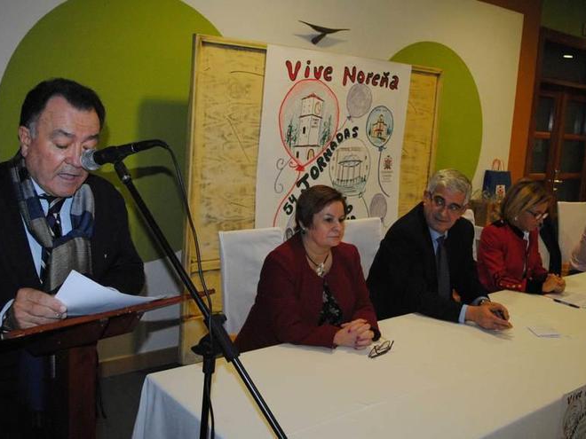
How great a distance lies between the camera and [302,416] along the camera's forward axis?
4.25ft

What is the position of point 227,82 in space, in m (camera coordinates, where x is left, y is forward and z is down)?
(0.37, 2.89, -0.77)

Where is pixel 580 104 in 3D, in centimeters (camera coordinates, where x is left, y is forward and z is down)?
(-350, 643, -141)

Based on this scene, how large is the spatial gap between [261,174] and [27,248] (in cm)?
190

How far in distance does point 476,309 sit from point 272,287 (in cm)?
80

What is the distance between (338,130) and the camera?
137 inches

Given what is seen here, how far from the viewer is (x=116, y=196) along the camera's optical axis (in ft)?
5.26

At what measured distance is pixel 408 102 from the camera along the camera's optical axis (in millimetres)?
3895

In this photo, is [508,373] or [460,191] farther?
[460,191]

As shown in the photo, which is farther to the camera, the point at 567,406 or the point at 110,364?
the point at 110,364

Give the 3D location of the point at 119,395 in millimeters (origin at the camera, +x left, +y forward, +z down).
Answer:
(953, 2796, 964)

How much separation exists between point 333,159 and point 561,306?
1.67 m

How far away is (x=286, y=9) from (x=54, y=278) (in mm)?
2657

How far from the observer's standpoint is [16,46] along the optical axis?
2.45 m

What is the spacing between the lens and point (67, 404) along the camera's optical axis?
1.09 metres

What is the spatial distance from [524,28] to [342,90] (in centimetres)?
279

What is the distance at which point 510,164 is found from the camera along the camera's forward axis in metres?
5.43

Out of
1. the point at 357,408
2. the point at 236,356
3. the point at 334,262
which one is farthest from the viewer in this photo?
the point at 334,262

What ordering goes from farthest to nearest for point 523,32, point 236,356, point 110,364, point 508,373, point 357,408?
point 523,32 → point 110,364 → point 508,373 → point 357,408 → point 236,356

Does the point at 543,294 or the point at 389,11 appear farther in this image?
the point at 389,11

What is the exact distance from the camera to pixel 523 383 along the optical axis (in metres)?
1.56

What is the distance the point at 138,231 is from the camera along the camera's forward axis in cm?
299

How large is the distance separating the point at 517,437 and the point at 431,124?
307cm
